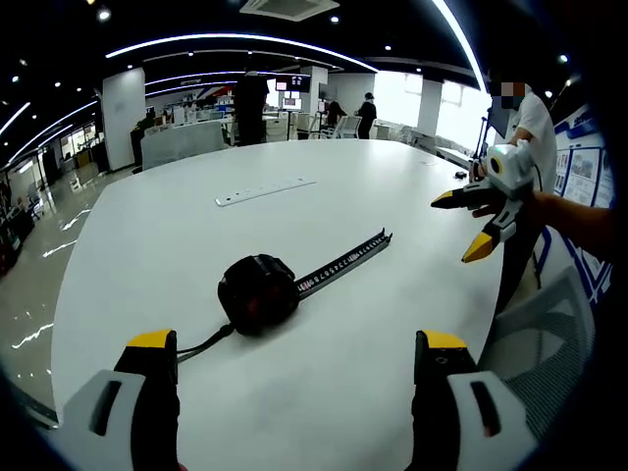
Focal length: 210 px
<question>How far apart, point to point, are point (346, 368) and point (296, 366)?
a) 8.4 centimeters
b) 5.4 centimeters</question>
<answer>b</answer>
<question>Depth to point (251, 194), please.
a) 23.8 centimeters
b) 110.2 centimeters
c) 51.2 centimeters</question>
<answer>c</answer>
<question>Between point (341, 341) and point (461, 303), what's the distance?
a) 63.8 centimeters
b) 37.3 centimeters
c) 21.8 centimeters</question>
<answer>c</answer>
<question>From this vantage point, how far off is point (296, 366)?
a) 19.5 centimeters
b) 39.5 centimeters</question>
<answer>a</answer>
